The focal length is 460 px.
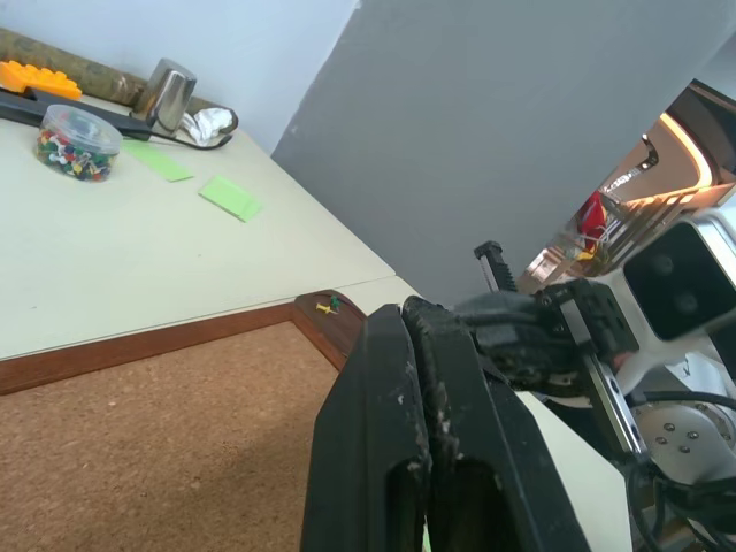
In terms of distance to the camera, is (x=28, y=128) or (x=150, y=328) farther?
(x=28, y=128)

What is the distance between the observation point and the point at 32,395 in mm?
205

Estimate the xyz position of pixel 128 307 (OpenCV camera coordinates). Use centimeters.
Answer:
(-15.9, 1.9, 29.9)

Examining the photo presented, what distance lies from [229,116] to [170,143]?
0.453 ft

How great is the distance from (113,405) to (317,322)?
0.204 metres

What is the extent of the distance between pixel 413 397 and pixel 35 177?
40.9cm

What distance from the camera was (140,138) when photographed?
0.533 m

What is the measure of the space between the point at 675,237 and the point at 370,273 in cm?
47.3

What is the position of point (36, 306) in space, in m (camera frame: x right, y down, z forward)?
(-0.190, 0.016, 0.257)

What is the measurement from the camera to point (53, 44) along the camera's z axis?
20.66 inches

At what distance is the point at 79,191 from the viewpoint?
1.232 ft

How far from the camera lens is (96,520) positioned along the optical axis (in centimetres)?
18.0

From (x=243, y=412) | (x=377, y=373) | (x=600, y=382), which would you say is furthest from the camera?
(x=243, y=412)

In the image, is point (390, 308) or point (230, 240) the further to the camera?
point (230, 240)

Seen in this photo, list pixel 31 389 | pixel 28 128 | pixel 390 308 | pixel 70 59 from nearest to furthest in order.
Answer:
pixel 390 308 < pixel 31 389 < pixel 28 128 < pixel 70 59

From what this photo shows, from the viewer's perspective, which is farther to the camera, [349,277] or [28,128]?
[349,277]

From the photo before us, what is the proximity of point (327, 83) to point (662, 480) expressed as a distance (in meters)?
0.831

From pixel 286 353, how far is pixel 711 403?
0.921 ft

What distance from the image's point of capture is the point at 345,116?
88.9 centimetres

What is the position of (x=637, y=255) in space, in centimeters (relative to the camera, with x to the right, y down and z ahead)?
(10.9, -0.9, 18.1)

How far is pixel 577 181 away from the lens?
84.8cm

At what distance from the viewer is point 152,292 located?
325 mm

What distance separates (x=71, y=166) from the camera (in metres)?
0.380
